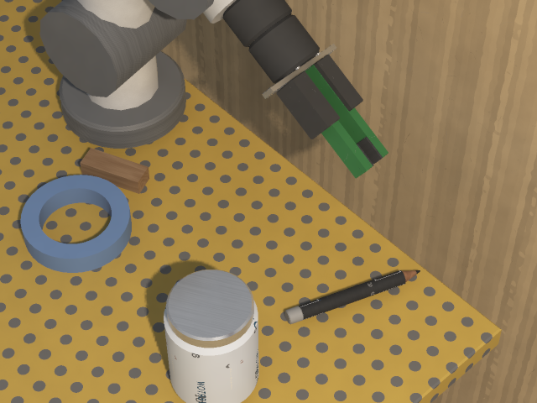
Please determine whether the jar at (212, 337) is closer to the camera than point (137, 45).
yes
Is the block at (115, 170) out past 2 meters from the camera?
no
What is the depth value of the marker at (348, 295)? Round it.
Depth: 1.3 meters.
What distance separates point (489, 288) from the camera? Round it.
Its depth is about 1.6 meters.
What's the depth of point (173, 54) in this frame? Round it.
2.0 meters, roughly.
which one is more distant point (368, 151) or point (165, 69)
Point (165, 69), it's more distant.
